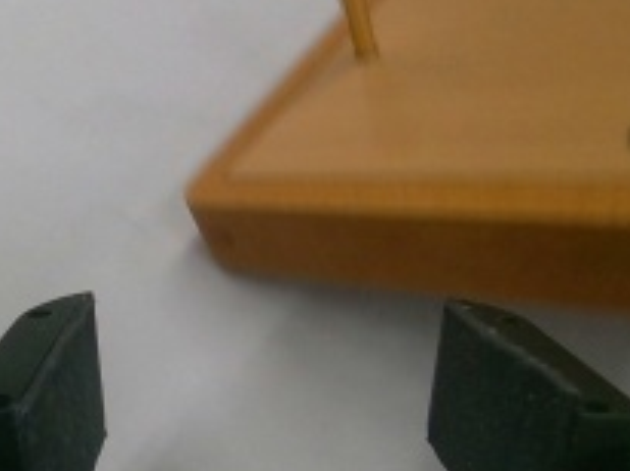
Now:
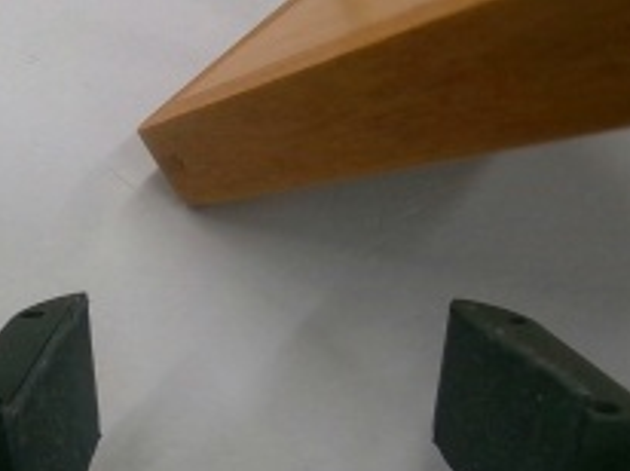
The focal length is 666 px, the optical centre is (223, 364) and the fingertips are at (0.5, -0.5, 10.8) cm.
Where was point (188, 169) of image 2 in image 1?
[235, 242]
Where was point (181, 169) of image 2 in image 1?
[228, 242]
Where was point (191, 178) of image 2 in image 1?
[235, 248]
